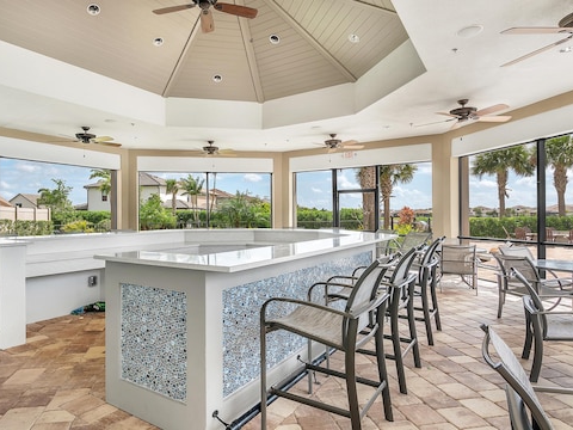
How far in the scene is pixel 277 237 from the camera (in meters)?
5.64

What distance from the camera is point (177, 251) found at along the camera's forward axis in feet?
16.8

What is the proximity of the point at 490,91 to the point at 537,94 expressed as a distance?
0.84 meters

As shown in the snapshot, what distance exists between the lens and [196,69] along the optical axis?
6214 mm

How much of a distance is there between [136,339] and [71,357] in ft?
4.63

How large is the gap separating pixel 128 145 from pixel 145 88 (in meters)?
2.65

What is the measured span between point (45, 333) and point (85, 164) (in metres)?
5.49

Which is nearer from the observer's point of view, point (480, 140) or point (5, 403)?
point (5, 403)

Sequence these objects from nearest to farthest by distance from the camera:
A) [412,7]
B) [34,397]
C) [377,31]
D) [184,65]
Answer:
[34,397], [412,7], [377,31], [184,65]

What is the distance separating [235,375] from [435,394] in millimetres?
1419

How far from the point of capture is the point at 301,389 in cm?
258

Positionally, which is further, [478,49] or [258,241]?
[258,241]

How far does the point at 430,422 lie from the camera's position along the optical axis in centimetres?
225

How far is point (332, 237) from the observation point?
415 cm

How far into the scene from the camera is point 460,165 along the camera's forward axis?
26.1 feet

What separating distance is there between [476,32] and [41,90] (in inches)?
205

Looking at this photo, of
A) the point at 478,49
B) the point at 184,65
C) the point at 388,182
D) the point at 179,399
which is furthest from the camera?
the point at 388,182

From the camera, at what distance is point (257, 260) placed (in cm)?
202

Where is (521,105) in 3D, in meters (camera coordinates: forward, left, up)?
(6.20, -3.72, 1.75)

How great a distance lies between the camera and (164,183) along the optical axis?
1052cm

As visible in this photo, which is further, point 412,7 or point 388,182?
point 388,182

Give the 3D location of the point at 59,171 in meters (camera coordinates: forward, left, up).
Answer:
(7.79, 5.12, 0.98)

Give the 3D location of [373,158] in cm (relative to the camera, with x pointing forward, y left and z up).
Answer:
(882, -200, 133)
